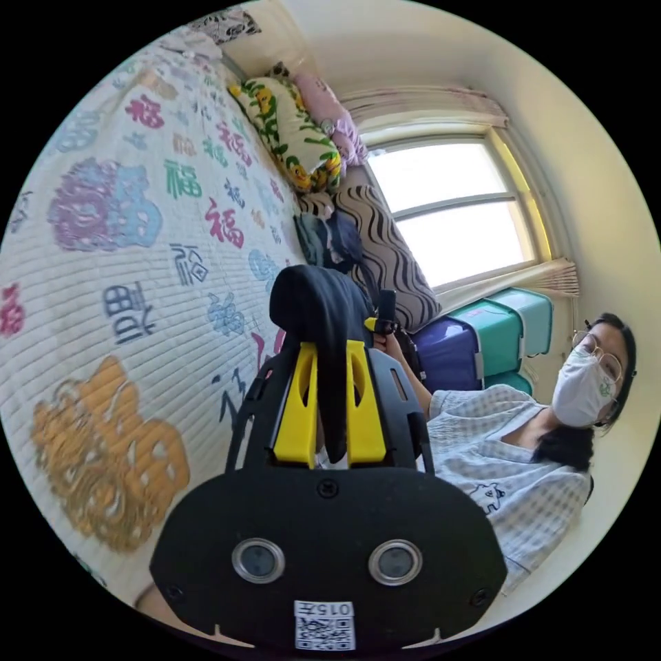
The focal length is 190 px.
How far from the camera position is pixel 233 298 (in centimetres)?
44.3

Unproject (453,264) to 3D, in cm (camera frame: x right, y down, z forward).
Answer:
(145.9, -89.8, 200.0)

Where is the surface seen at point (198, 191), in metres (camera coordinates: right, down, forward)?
(-0.363, -0.394, 0.352)

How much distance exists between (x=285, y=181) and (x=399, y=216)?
54.25 inches

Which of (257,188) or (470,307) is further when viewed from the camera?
(470,307)

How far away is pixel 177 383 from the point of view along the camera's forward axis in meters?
0.255

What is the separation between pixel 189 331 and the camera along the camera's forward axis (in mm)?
306

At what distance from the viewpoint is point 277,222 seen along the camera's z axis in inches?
32.72

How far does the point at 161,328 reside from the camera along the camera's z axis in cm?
24.8

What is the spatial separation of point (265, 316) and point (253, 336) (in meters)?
0.095

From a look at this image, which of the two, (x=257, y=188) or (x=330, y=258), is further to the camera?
(x=330, y=258)

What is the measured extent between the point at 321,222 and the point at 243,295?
951mm

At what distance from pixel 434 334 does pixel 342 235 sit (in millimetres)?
974

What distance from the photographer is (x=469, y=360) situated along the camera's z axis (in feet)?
3.798

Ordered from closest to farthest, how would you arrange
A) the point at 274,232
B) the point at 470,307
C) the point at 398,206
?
1. the point at 274,232
2. the point at 470,307
3. the point at 398,206

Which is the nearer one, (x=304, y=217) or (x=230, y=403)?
(x=230, y=403)

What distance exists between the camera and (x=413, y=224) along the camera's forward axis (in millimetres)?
1969

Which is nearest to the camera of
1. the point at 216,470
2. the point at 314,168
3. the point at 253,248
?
the point at 216,470

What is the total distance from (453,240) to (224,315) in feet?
8.409

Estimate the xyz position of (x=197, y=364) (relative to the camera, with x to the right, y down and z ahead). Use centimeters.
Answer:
(-25.1, 4.8, 30.4)

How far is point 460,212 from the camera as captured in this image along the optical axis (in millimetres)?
1805

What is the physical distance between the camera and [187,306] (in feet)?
1.013

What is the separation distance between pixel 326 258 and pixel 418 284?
2.729 feet
